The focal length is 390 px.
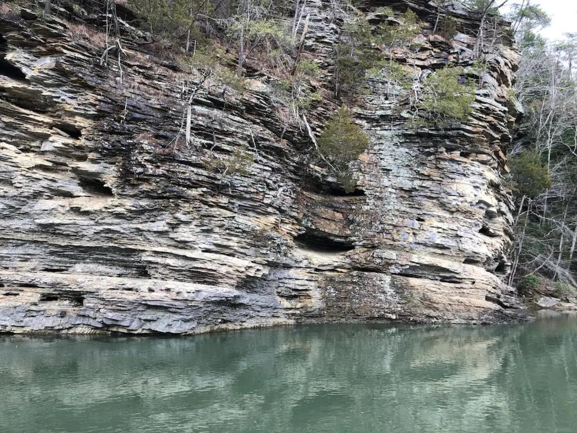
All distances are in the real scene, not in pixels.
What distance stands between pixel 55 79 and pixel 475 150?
786 inches

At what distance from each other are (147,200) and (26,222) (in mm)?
3902

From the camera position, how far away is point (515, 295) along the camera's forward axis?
65.8 ft

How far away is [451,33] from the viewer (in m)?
25.1

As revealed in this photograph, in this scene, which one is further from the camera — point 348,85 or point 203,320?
point 348,85

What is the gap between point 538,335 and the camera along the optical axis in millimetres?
15625

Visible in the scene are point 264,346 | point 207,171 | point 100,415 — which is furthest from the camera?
point 207,171

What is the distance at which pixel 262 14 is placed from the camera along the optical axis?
77.2ft

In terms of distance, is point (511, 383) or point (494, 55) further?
point (494, 55)

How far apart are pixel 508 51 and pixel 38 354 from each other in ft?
97.2

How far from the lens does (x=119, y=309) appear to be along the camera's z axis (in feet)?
42.1

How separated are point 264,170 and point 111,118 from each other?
6496mm

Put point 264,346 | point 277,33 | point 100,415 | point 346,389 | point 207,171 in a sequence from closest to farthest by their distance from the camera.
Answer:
point 100,415, point 346,389, point 264,346, point 207,171, point 277,33

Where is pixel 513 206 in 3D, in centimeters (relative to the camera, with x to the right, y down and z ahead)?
(1379, -61, 2369)

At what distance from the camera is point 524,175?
25.4 meters

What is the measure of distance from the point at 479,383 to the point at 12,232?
1452cm

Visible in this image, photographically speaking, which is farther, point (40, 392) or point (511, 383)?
point (511, 383)

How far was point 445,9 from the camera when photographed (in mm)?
25781

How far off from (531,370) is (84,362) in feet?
38.7

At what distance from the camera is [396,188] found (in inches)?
787

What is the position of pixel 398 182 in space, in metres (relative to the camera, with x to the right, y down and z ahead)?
(5.71, -1.78, 20.09)

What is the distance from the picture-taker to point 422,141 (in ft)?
69.1

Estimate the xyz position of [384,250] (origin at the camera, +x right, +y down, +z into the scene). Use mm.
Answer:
(4588, 1610, 18531)
